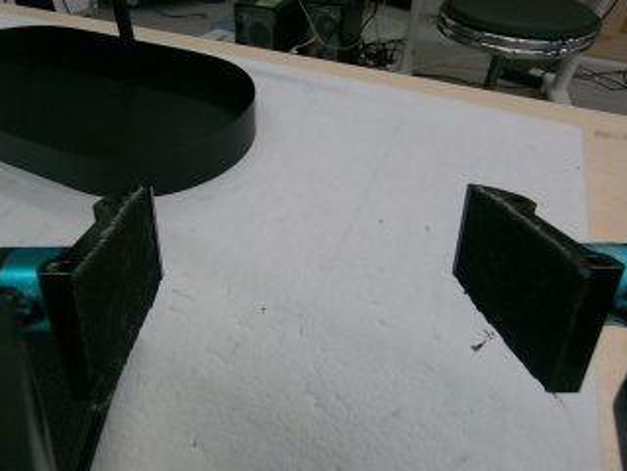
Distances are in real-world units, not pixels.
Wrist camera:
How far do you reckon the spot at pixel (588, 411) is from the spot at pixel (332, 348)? 10.2 centimeters.
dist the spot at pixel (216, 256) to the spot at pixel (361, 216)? 8.8 centimeters.
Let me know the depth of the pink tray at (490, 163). Not visible.
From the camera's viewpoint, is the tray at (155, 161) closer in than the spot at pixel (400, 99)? Yes.
